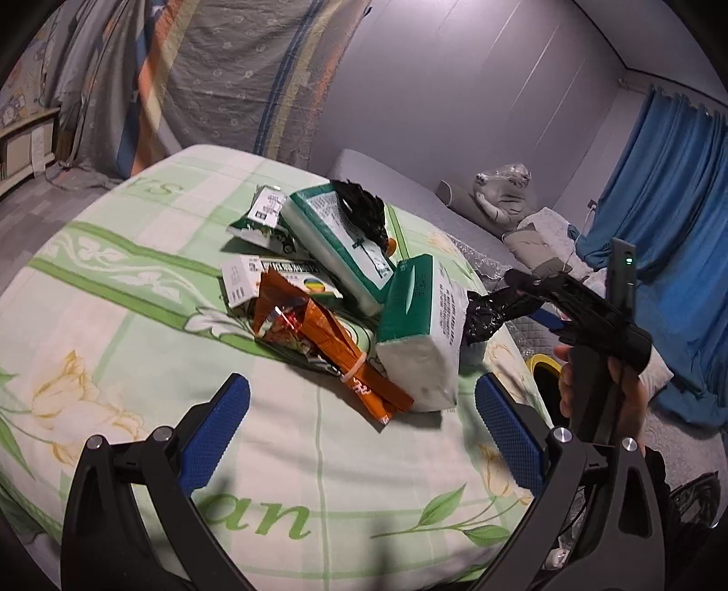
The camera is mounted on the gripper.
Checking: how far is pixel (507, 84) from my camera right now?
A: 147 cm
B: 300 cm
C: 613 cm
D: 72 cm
A
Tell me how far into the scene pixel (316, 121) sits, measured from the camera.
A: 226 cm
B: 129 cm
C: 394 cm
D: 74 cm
B
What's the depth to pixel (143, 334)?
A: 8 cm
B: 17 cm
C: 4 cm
B
